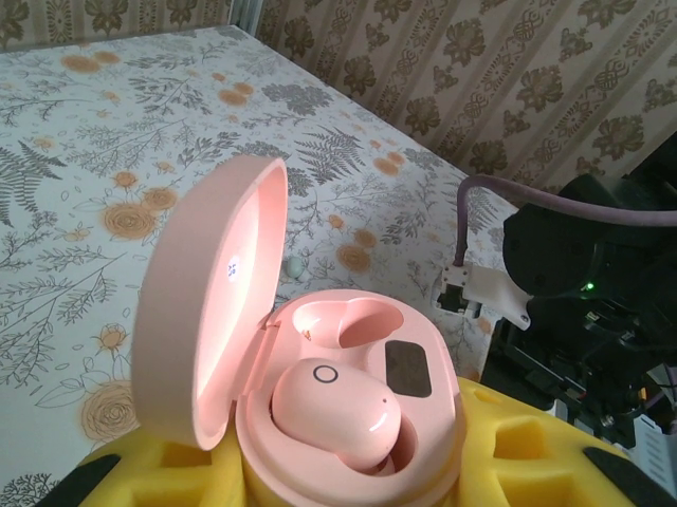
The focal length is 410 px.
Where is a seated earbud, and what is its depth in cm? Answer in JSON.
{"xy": [332, 407], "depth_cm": 7.1}
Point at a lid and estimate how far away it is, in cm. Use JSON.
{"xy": [209, 282], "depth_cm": 6.4}
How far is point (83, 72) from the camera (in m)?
0.485
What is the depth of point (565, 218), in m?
0.219
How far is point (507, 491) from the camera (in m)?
0.066
